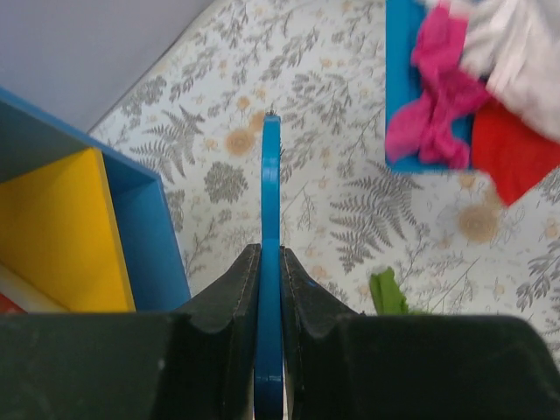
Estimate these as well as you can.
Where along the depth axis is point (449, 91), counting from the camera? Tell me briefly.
About 19.3 cm from the camera.
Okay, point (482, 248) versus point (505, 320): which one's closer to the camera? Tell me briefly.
Point (505, 320) is closest.
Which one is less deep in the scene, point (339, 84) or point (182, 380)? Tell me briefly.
Point (182, 380) sits closer.
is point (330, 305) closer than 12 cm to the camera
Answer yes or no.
yes
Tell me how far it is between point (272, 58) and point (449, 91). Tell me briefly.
I get 34.3 cm.
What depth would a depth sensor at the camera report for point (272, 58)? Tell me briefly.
It's about 48.5 cm away.
